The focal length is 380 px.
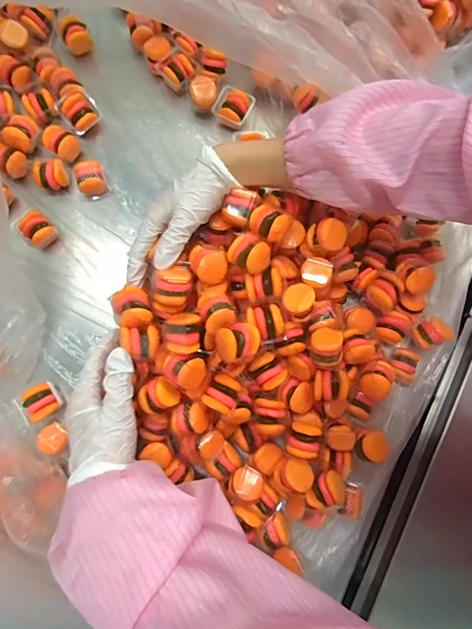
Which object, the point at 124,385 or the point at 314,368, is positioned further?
the point at 314,368

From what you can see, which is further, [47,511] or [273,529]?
[273,529]

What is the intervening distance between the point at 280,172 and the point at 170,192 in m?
0.099

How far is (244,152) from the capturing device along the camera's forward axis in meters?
0.328

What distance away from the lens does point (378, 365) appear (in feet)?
1.245

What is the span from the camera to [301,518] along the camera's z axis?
37.5 centimetres

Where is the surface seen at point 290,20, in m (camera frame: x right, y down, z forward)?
(0.046, -0.249, 0.325)

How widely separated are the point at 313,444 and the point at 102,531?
19.1 cm

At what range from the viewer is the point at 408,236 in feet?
1.373

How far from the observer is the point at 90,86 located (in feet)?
1.493

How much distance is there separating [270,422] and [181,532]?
0.429 ft

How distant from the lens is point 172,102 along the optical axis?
1.485 ft

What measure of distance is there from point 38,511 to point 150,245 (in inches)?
9.48

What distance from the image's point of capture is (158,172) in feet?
1.439

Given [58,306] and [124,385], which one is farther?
[58,306]

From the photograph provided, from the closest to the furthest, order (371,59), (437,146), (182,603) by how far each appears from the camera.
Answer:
(182,603), (437,146), (371,59)

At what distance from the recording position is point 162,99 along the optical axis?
454 millimetres

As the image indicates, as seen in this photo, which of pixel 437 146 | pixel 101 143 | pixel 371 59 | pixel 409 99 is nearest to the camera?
pixel 437 146

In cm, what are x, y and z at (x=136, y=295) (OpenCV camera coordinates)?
(-8.7, -1.7, 33.6)

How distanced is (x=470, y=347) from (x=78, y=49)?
0.567 metres

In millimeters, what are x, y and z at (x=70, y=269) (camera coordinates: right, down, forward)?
(-180, -49, 419)

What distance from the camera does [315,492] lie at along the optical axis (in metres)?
0.361

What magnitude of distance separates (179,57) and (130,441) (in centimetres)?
41.3
